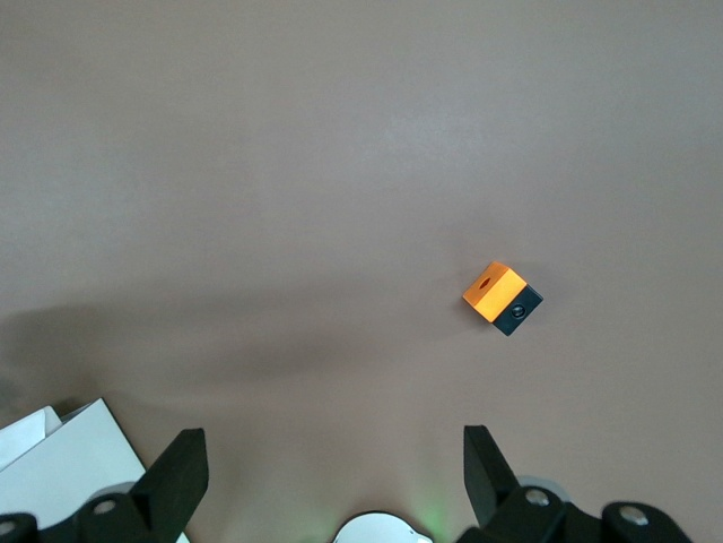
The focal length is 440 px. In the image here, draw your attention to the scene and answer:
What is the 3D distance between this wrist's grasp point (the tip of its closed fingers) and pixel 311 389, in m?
0.547

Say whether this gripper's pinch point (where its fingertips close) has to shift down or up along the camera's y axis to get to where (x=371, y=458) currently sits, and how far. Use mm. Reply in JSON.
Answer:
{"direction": "down", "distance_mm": 243}

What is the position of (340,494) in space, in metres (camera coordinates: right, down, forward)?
(-0.040, 0.369, 0.725)

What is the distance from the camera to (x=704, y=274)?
2.139 feet

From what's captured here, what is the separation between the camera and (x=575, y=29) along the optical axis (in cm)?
59.4

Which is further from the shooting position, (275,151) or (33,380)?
(33,380)

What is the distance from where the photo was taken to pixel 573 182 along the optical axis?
0.631 meters

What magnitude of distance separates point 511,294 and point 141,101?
1.910ft

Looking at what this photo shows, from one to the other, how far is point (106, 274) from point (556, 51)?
2.396 ft

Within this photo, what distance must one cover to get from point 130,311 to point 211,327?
0.421 ft

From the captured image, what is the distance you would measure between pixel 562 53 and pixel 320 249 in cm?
43.6

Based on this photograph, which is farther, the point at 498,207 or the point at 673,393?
the point at 673,393

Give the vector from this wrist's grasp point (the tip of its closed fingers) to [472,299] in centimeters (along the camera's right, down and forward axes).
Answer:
(16.4, -2.3, 45.3)

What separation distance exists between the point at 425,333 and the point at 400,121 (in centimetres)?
31.4

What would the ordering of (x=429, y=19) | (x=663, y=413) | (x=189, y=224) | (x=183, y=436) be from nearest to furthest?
1. (x=183, y=436)
2. (x=429, y=19)
3. (x=189, y=224)
4. (x=663, y=413)

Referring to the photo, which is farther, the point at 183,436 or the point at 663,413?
the point at 663,413

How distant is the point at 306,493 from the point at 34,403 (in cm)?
46.5

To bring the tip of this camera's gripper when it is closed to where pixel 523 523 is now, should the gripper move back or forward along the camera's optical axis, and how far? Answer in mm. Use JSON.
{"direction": "back", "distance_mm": 69}

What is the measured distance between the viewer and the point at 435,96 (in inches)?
24.10

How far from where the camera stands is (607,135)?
619mm

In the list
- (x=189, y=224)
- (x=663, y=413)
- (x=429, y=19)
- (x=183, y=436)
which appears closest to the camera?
(x=183, y=436)

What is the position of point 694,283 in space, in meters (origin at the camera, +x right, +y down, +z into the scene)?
(0.499, 0.015, 0.655)

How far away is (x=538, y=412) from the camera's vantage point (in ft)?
2.279

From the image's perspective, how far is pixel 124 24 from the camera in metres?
0.599

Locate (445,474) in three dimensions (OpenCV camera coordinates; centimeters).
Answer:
(13.4, 33.1, 71.6)

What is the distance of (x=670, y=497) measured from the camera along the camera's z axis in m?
0.718

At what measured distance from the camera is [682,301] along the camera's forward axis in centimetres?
66.0
